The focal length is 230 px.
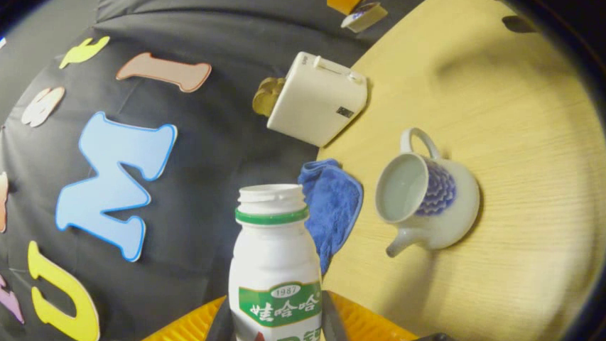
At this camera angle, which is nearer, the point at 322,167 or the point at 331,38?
the point at 322,167

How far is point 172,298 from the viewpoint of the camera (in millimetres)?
369

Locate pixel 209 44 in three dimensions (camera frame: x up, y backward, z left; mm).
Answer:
(540, -653, 308)

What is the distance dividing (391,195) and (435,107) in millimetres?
182

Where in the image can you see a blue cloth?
(332, 207)

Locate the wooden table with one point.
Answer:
[526, 153]

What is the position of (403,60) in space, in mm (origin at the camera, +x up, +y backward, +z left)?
(257, -375, -210)

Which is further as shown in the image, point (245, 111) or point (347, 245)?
point (245, 111)

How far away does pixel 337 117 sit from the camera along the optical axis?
1.641 ft

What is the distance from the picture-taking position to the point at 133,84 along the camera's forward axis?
52.8 centimetres

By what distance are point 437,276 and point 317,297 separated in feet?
0.448

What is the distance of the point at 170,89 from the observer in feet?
1.840

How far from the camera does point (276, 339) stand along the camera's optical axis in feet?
0.285

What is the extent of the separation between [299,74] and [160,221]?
1.567ft

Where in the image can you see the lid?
(364, 16)

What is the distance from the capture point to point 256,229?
3.96 inches

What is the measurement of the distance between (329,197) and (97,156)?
594 mm

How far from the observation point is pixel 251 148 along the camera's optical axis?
1.881ft

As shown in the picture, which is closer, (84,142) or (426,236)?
(426,236)

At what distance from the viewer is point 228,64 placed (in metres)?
0.668
